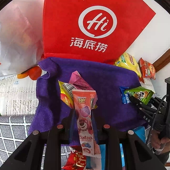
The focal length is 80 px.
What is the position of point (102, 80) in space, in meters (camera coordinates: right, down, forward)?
(0.053, -0.016, 0.248)

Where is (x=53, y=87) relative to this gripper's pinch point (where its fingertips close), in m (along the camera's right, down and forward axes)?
(-0.067, -0.039, 0.048)

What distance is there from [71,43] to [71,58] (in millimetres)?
48

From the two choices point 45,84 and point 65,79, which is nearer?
point 45,84

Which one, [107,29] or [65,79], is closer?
[107,29]

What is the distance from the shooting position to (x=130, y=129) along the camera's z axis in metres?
0.166

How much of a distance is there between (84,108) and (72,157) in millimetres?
112

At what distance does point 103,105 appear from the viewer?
0.696 feet

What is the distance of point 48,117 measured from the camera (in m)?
0.128

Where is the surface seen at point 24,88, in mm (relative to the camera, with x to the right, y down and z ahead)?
(-161, 7, 169)

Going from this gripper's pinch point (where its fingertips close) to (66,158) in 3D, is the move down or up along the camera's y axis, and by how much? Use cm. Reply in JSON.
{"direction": "down", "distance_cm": 12.1}

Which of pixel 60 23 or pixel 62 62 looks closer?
pixel 60 23

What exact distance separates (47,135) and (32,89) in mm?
157

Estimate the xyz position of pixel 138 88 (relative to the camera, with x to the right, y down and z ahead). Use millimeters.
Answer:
(156, 7, 199)

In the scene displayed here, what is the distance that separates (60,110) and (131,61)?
34.6 centimetres

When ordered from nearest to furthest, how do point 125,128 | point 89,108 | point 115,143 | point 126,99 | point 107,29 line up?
point 115,143 < point 89,108 < point 107,29 < point 125,128 < point 126,99

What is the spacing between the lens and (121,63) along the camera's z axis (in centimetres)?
28.0

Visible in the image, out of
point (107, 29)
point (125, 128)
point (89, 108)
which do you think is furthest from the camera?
point (125, 128)

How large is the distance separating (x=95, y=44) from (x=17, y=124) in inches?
10.60

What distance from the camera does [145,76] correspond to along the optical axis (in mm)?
375

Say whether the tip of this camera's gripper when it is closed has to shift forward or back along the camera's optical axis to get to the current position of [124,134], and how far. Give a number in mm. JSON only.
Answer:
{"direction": "back", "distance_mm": 66}

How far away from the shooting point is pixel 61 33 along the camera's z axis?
0.145 metres

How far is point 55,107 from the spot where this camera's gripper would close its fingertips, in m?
0.064

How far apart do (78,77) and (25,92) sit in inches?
5.61

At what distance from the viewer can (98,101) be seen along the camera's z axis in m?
0.213

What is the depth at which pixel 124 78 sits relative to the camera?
28.0 centimetres

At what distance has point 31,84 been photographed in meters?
0.183
